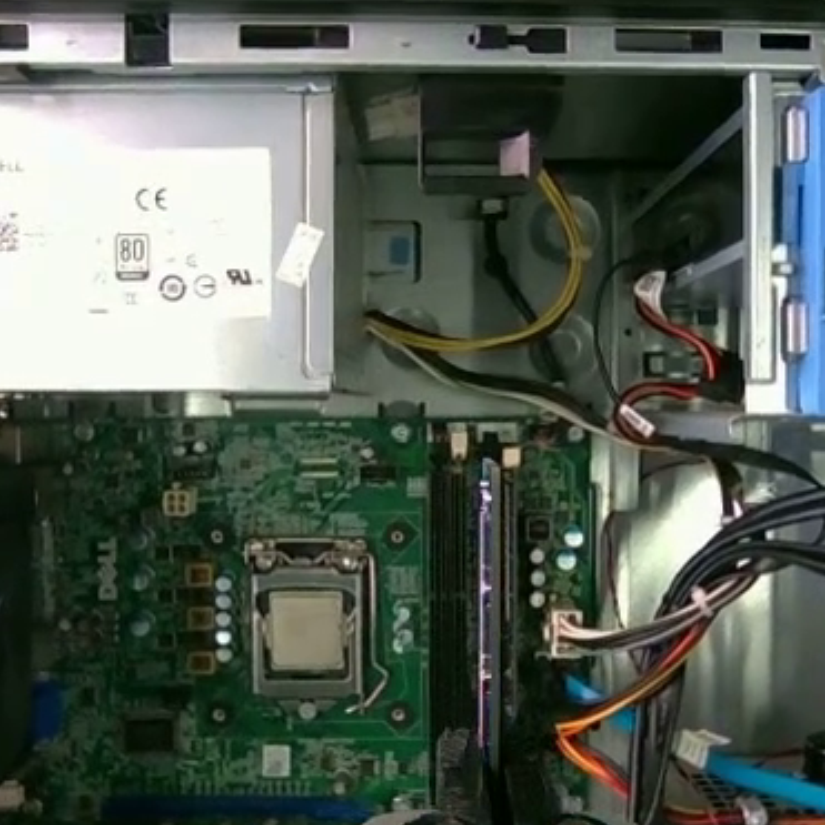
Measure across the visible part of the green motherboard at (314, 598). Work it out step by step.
Physical span ≈ 16.3 cm
Endpoints: (314, 419), (314, 810)
Apparent span = 810 - 419 = 391 px
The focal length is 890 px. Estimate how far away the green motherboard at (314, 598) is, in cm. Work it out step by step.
Distance from the camera = focal length * physical span / apparent span = 890 * 16.3 / 391 = 37.1 cm
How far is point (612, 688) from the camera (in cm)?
37.7
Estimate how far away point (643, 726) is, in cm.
32.4
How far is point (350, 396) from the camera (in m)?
0.370
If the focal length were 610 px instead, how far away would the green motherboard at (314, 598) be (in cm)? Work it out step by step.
Distance from the camera = focal length * physical span / apparent span = 610 * 16.3 / 391 = 25.4 cm
